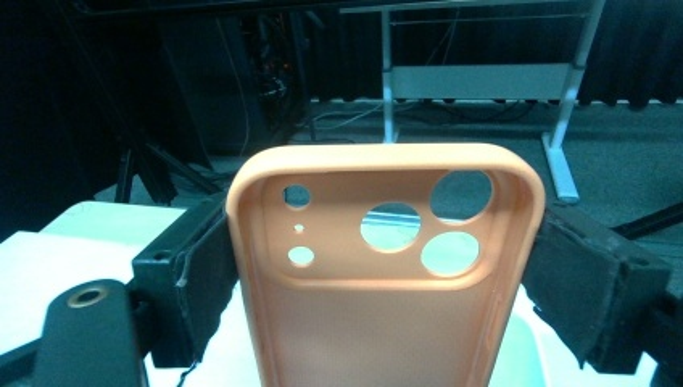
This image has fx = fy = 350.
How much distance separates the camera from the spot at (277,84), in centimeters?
The spot at (277,84) sits about 182.0 cm away.
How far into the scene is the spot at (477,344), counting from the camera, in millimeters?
108 mm.
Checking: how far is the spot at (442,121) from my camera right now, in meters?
1.921 m or so.
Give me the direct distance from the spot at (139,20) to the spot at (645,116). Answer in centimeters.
Roughly 229.3 cm.
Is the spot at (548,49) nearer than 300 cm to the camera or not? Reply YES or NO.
YES
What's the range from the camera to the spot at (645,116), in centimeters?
Around 176.6 cm.
